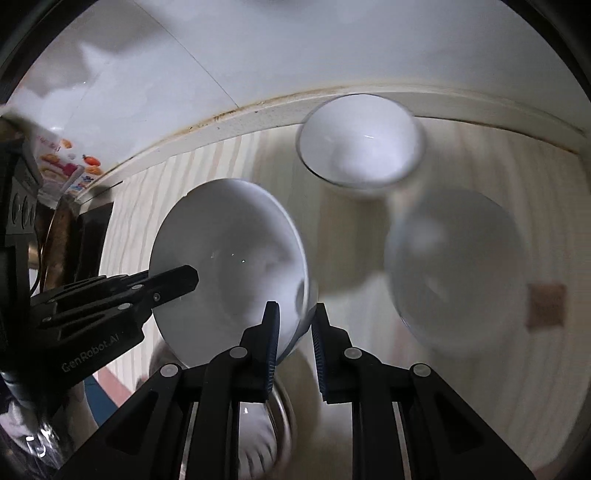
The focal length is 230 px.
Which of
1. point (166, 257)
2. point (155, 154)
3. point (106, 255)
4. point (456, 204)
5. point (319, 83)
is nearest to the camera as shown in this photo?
point (166, 257)

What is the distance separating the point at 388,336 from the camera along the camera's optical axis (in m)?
0.183

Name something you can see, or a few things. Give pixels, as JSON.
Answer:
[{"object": "metal-rimmed dish", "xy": [266, 435]}, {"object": "printed package", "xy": [62, 162]}]

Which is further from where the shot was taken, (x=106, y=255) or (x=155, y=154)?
(x=106, y=255)

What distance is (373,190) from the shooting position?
20.7 centimetres

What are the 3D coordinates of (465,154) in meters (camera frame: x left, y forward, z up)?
(-0.192, 0.183, 0.107)

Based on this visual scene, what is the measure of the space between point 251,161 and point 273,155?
3.2 cm

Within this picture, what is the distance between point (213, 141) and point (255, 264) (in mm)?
264

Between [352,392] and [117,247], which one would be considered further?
[117,247]

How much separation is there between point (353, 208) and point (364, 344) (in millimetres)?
131

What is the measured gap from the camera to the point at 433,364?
0.526ft

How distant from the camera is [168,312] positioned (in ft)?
0.422

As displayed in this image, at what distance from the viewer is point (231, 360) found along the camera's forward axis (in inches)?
2.79

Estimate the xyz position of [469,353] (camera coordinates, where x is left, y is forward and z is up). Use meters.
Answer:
(-0.162, 0.147, -0.095)

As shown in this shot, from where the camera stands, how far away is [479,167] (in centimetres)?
17.6

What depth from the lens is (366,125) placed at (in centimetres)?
20.0

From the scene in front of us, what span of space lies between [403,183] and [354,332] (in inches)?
6.05

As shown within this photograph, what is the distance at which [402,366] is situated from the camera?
172 millimetres
